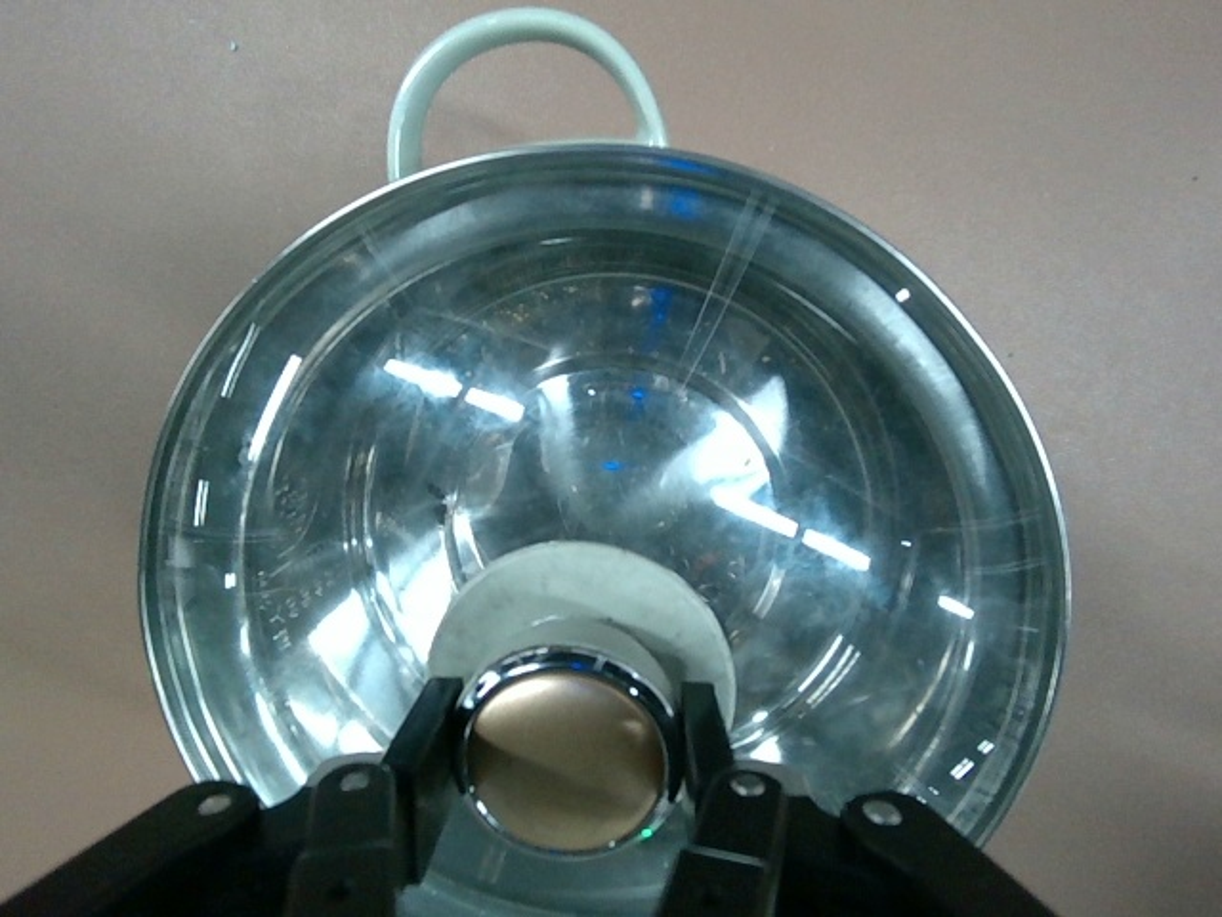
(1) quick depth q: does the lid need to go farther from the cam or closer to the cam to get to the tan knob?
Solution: Closer.
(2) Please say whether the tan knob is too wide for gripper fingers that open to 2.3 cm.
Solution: Yep.
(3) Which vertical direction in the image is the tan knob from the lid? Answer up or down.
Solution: Down.
